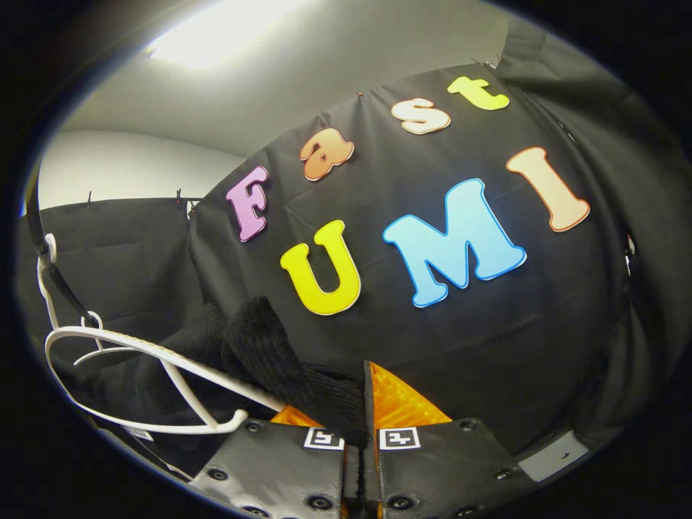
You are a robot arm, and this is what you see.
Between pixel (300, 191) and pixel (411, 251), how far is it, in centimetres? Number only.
51.7
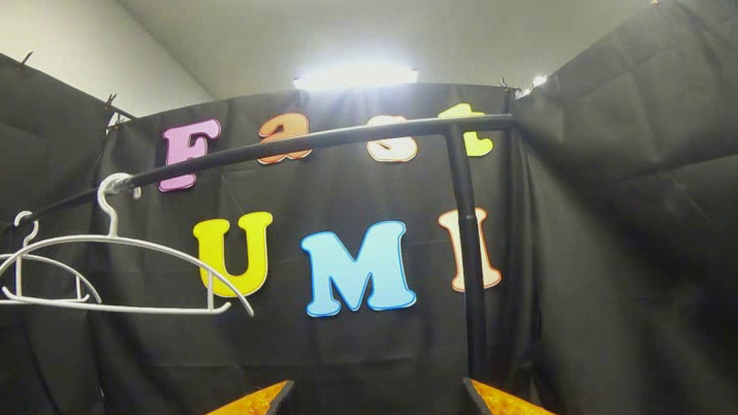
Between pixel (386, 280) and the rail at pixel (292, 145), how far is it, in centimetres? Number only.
75.4
